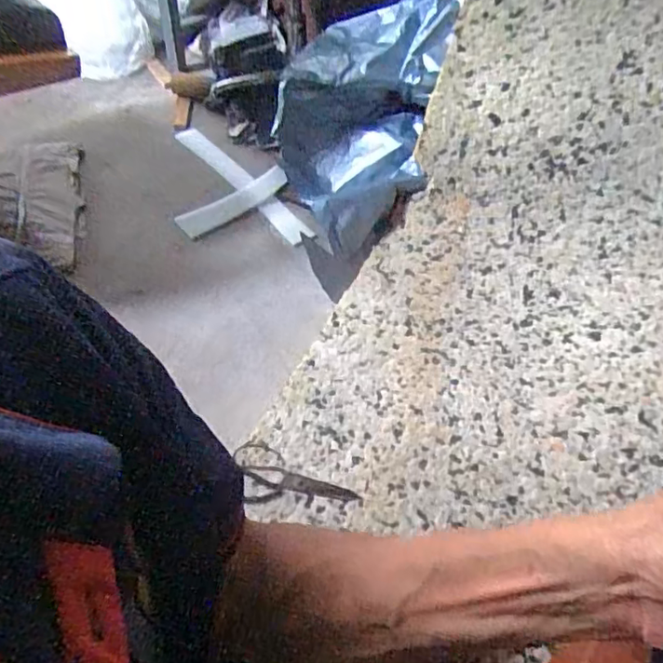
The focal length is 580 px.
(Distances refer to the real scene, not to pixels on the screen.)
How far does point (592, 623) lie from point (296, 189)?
1.211 m

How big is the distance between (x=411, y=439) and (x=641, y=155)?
0.747 metres

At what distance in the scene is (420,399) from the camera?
1.049 metres

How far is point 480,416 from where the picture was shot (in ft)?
3.396

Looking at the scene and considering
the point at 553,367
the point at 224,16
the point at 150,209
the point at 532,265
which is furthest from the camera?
the point at 224,16

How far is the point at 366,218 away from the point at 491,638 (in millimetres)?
1055

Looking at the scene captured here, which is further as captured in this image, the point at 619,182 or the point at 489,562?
the point at 619,182

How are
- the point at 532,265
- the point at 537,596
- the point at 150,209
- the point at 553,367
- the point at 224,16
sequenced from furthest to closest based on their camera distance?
the point at 224,16 > the point at 150,209 > the point at 532,265 > the point at 553,367 > the point at 537,596

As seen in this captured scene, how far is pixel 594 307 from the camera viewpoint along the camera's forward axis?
3.748 ft

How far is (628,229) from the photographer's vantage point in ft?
3.823

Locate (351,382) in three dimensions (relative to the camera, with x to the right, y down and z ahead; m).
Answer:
(0.037, 0.093, 1.059)

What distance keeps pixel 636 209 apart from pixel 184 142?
1146 millimetres

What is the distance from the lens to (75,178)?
1.436m

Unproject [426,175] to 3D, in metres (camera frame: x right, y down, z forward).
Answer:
(0.203, -0.335, 1.244)

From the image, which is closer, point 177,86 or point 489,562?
point 489,562

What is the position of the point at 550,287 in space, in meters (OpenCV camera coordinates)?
(0.448, -0.090, 1.182)

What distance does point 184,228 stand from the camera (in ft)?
4.565

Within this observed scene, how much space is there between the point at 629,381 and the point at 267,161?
0.994m

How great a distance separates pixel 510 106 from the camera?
46.53 inches

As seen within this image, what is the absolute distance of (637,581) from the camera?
23.6cm

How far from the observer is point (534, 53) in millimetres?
1166

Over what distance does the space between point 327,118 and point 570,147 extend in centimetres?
56.8

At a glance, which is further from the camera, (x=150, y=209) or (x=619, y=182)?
(x=150, y=209)
